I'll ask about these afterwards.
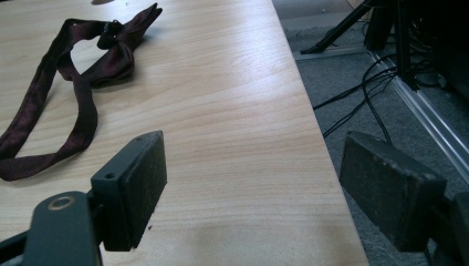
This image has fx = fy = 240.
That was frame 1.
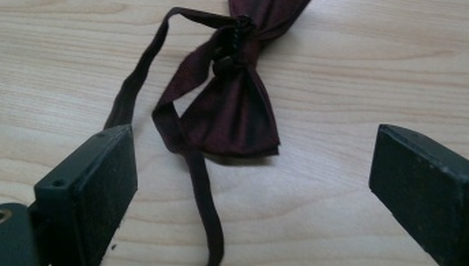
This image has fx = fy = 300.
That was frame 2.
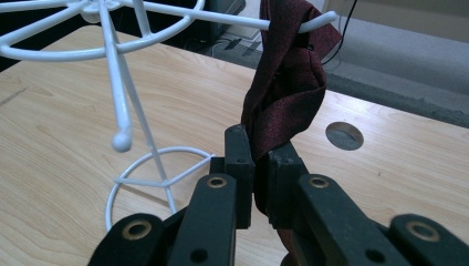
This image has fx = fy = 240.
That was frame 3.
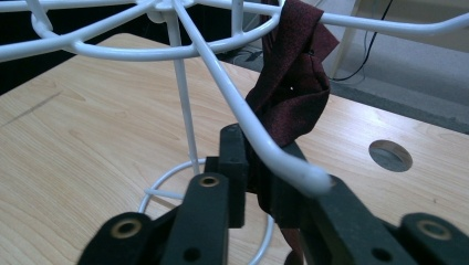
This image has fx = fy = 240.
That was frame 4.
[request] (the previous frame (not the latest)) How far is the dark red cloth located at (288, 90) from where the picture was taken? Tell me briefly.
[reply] Around 9.5 centimetres.
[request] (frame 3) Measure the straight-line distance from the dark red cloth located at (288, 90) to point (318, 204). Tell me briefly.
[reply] Somewhere around 4.8 centimetres.
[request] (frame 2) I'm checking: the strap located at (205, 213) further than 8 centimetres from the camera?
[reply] yes
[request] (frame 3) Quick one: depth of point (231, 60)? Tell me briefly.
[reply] About 159.3 centimetres.
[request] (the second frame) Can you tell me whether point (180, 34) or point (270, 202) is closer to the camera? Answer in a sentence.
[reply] That would be point (270, 202).
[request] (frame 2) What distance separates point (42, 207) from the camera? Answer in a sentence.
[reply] That's 6.3 centimetres.
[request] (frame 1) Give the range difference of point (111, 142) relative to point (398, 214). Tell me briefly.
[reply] Estimated 10.2 centimetres.
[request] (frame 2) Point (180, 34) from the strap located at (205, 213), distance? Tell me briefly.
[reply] Approximately 11.2 centimetres.
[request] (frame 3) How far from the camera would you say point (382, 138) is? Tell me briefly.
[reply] Depth: 31.3 centimetres.
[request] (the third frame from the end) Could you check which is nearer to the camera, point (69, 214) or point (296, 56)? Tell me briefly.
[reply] point (69, 214)
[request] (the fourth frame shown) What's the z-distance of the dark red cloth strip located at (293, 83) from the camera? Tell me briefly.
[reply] 9.4 centimetres, roughly.
